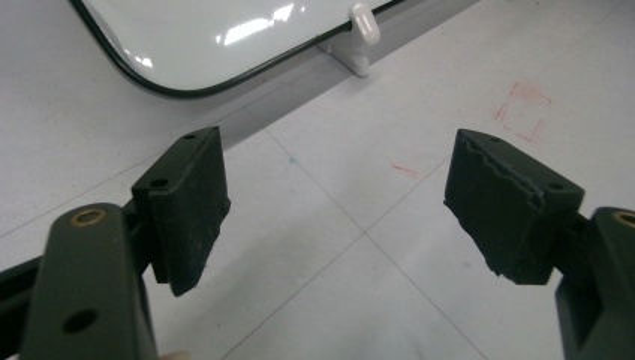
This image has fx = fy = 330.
The spot at pixel (226, 335) is how far from the camera? Report lengths in mm. Roughly is fine.
Approximately 117 mm.
Using depth, how far is the spot at pixel (604, 99) from the spot at pixel (226, 335)? Report lengths in mm. Roughly is fine.
Approximately 266 mm.
Would the spot at pixel (550, 81) be farther from the viewpoint than the spot at pixel (316, 278)?
Yes.
what is distance of the spot at pixel (226, 321) to the camera
Report lengths in mm. Roughly is fine.
Approximately 119 mm.
